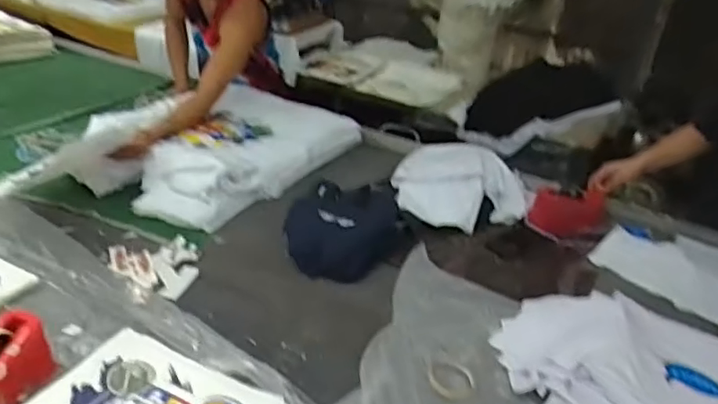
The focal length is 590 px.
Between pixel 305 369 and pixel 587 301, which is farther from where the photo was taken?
pixel 587 301

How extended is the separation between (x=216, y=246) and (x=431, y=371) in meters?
0.57

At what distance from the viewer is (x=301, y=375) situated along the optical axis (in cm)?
102.6

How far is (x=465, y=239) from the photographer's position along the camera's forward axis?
5.127ft

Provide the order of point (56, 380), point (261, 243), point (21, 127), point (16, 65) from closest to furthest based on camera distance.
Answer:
1. point (56, 380)
2. point (261, 243)
3. point (21, 127)
4. point (16, 65)

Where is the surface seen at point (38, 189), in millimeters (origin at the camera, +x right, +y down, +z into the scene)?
(-783, -30, 1418)

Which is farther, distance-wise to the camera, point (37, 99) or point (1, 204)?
point (37, 99)

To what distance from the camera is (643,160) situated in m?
1.84

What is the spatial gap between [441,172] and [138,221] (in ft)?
2.81

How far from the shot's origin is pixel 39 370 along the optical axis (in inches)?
37.04

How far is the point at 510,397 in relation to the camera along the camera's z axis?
103.4 cm

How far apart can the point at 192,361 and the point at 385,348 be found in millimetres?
339

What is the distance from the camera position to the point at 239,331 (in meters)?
1.12

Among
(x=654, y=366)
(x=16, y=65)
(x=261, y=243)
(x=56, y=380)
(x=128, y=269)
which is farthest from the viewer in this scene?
(x=16, y=65)

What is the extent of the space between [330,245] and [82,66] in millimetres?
1590

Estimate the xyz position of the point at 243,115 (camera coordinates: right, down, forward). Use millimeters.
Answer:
(-384, -287, 1934)

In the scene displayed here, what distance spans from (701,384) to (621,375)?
0.615 ft

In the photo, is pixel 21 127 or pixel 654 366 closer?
pixel 654 366

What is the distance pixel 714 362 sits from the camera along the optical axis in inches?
42.82

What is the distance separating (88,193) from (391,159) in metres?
0.92

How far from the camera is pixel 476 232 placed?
5.194ft

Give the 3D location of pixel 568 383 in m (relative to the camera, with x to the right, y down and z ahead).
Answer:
(0.366, 0.316, 1.032)

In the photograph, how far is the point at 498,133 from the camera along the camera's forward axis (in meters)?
2.82
